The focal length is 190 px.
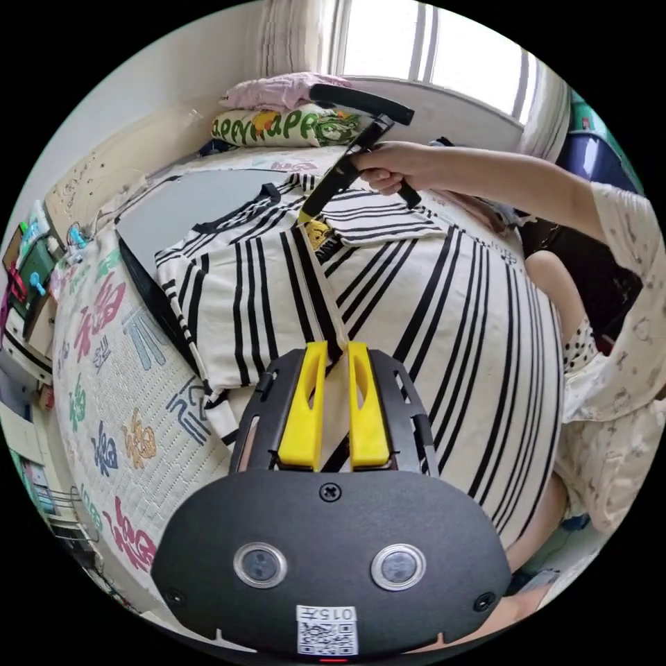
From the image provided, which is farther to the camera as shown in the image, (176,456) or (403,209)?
(403,209)

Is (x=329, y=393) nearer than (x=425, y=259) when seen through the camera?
Yes

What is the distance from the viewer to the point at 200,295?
0.223 meters

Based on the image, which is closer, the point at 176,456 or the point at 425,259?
the point at 176,456

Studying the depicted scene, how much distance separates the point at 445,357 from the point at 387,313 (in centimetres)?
9.2

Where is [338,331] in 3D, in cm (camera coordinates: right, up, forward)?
(0.5, 1.0, 21.7)

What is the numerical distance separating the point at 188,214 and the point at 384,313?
1.858 ft

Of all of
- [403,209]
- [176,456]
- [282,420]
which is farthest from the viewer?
[403,209]

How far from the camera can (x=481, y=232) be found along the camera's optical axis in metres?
0.422

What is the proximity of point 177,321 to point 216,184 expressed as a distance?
0.596 m

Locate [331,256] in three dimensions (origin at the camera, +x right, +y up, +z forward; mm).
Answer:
(-4, 126, 279)

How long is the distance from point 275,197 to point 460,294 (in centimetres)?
42.9

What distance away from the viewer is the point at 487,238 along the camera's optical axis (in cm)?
40.9

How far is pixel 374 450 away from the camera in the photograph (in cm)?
6.3

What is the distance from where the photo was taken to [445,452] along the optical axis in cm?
17.3

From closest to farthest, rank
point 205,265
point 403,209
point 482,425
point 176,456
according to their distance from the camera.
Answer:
1. point 176,456
2. point 482,425
3. point 205,265
4. point 403,209

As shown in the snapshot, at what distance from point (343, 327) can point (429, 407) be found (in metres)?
0.132

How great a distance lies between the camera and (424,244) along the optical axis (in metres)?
0.315

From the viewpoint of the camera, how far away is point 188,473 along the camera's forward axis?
150mm

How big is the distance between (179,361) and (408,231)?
42.9cm

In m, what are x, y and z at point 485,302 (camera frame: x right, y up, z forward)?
(0.256, 0.064, 0.270)

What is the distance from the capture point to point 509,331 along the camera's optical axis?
25.1 centimetres

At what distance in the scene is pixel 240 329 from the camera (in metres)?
0.214
